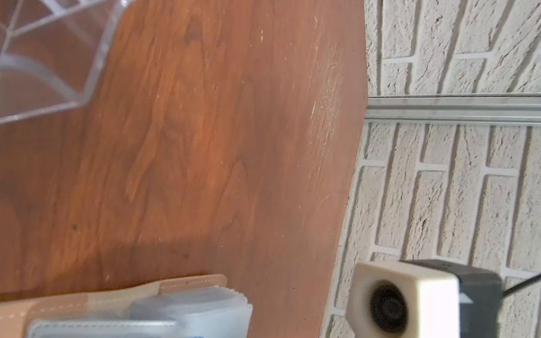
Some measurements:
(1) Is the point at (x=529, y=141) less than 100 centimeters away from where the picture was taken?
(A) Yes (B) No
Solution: (A)
